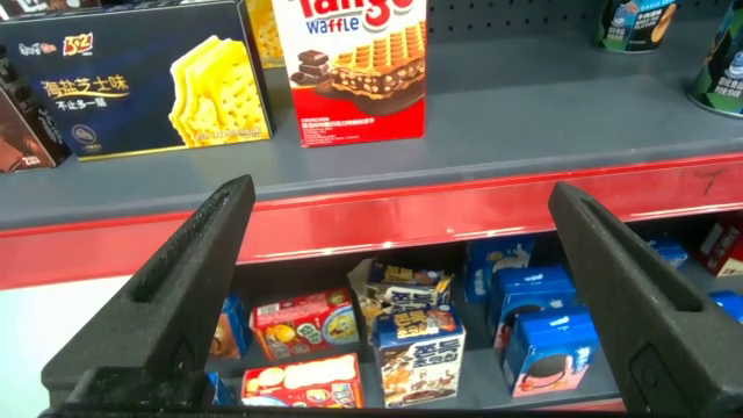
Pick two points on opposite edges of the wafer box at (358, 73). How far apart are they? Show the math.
Physical size ≈ 9.6 cm
Opposite edges: (287, 73), (426, 73)
Apparent size = 426 − 287 = 139 px
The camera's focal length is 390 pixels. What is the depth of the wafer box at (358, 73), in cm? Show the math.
Distance = focal length × physical size ÷ apparent size = 390 × 9.6 ÷ 139 = 26.9 cm
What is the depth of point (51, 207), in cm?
26.3
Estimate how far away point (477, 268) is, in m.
0.60
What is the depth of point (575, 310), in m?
0.49
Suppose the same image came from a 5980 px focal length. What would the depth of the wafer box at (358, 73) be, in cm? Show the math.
Distance = focal length × physical size ÷ apparent size = 5980 × 9.6 ÷ 139 = 413.0 cm
